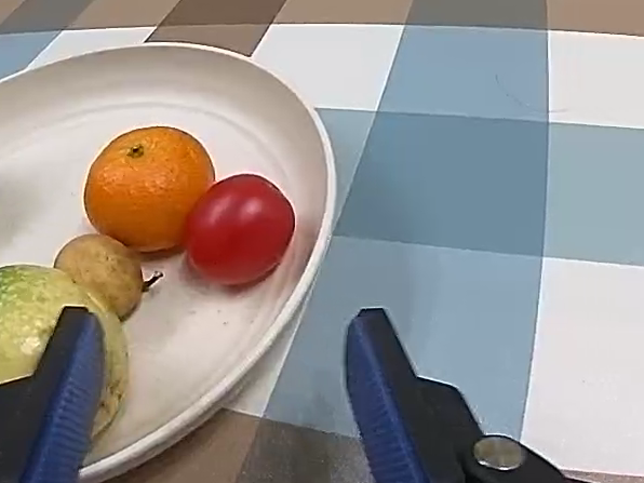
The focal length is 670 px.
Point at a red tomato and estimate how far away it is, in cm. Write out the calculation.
Location: (239, 227)
Endpoints: (213, 283), (265, 179)
Apparent span = sqrt((265 - 213)**2 + (283 - 179)**2) = 116 px
Real span ~ 3.3 cm
Depth = focal length * real span / apparent span = 670 * 3.3 / 116 = 19.1 cm
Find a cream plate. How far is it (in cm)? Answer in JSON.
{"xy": [269, 111], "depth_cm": 23.2}
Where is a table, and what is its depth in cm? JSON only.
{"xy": [626, 176], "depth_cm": 19.0}
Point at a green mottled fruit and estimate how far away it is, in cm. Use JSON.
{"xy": [4, 338], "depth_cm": 13.6}
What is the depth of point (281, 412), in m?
0.16
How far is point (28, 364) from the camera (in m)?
0.14
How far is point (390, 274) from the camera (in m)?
0.19
